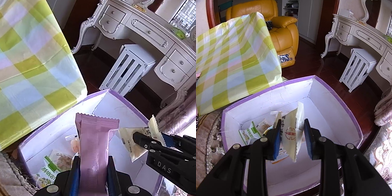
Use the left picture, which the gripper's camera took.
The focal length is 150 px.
Prompt: In this picture, how far from the camera is the pink wafer-style packet at pixel (96, 152)? Give it in meters. Digits only.
Response: 0.109

Prompt: Judging by depth only, is point (62, 98) nearer to the viewer than point (70, 34)? Answer yes or no.
Response: yes

Prompt: What depth does the camera see point (100, 163) at? Give it in meters. Digits only.
Response: 0.103

Prompt: What is the depth value of point (154, 40)? Give it in meters. Digits only.
Response: 1.148

Prompt: point (154, 85) vs point (24, 108), which is further away
Response: point (154, 85)

Prompt: distance from camera to point (162, 64)? Give it in meters. Digits only.
Response: 1.165

